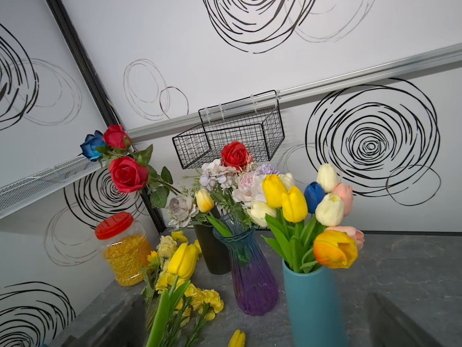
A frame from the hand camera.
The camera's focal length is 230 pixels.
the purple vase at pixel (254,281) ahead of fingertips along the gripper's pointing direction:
11.4 inches.
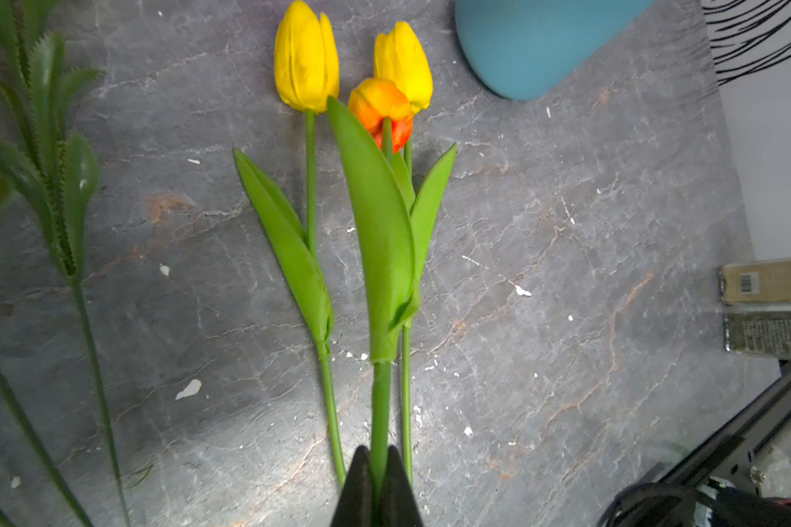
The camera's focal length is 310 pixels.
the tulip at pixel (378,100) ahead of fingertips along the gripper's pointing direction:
4.5 inches.
